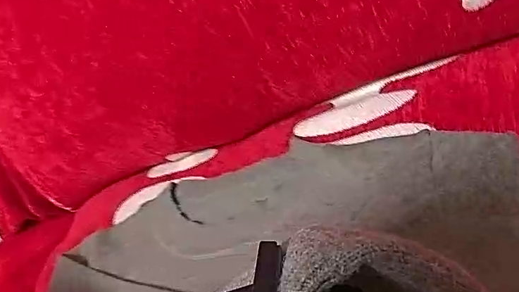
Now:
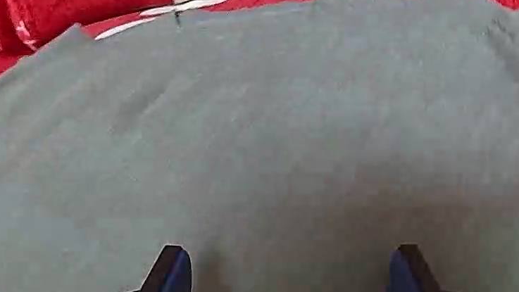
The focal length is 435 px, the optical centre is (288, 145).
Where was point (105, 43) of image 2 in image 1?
[125, 229]
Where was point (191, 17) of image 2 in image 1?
[187, 192]
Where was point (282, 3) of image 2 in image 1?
[259, 167]
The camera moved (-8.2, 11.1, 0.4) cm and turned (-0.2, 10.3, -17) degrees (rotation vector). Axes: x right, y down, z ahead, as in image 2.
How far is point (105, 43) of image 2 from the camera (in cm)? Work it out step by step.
Same point in image 1: (125, 229)
Lens distortion: too large to triangulate
Estimated depth: about 33.9 cm
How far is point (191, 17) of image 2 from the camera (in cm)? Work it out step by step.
Same point in image 1: (187, 192)
Lens distortion: too large to triangulate
Estimated depth: about 34.6 cm
